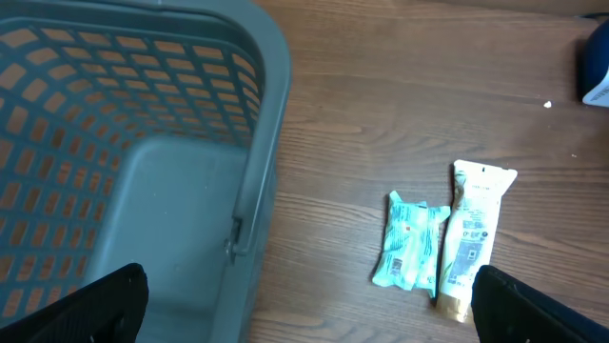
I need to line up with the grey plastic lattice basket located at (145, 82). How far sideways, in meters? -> Around 0.166 meters to the left.
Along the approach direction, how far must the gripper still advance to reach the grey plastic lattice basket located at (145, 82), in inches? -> 10.1 inches in the pointing direction.
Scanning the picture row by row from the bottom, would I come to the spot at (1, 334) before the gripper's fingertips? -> Yes.
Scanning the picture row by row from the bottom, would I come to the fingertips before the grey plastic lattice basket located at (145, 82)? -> Yes.
